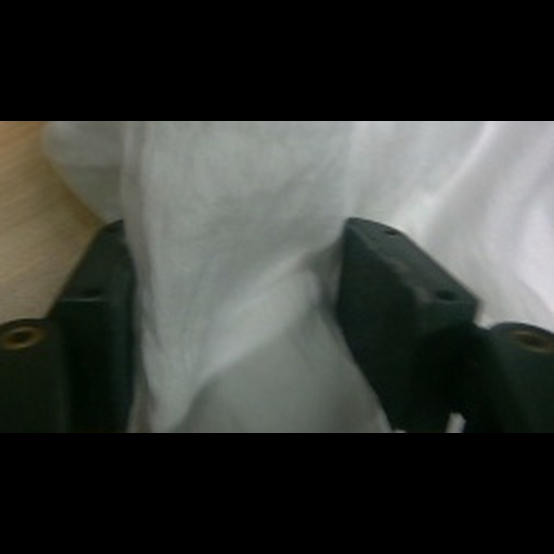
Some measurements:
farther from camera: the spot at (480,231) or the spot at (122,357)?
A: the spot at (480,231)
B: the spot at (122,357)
A: the spot at (480,231)
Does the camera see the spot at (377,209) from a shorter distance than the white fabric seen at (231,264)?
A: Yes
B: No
B: No
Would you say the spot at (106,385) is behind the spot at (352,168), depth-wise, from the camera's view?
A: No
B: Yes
A: No
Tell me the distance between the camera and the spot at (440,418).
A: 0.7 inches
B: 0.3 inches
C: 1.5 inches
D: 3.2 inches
D: 3.2 inches
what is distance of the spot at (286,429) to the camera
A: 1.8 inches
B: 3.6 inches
B: 3.6 inches
